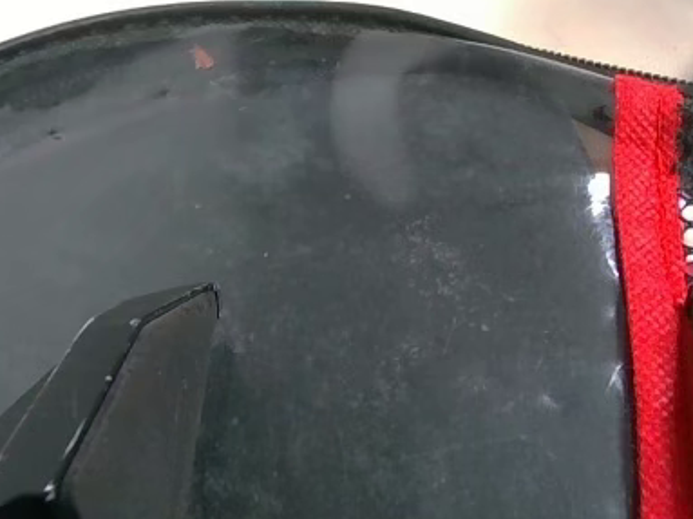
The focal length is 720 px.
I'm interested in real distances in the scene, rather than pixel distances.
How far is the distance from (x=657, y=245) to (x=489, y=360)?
32mm

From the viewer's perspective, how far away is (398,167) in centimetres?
12.1

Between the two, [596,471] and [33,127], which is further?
[33,127]

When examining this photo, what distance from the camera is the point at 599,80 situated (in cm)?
12.2

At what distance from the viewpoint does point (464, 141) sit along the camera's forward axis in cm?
12.2

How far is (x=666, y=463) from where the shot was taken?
9.2 centimetres

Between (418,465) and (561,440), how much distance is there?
2.0cm

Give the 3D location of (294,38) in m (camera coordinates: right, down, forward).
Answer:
(-0.010, -0.042, 0.135)

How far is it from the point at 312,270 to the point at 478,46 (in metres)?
0.053

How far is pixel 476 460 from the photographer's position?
9.7 cm

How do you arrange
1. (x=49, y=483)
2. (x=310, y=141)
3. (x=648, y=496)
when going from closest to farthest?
(x=49, y=483), (x=648, y=496), (x=310, y=141)

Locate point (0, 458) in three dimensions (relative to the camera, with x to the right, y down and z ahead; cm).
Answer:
(-3.0, 1.7, 6.4)

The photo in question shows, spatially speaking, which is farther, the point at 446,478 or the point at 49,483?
the point at 446,478

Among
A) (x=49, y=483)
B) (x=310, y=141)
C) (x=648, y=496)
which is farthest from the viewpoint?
(x=310, y=141)

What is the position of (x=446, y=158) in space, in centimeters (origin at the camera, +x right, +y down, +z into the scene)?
(1.7, -1.7, 12.1)

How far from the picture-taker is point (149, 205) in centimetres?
12.4

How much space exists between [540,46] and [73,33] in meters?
0.096

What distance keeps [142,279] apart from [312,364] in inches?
1.27

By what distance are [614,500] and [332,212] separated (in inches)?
2.39

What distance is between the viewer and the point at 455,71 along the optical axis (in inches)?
5.03

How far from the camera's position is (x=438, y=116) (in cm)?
12.5

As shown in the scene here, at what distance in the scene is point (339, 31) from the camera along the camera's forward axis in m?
0.134

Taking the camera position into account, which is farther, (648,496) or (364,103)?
(364,103)
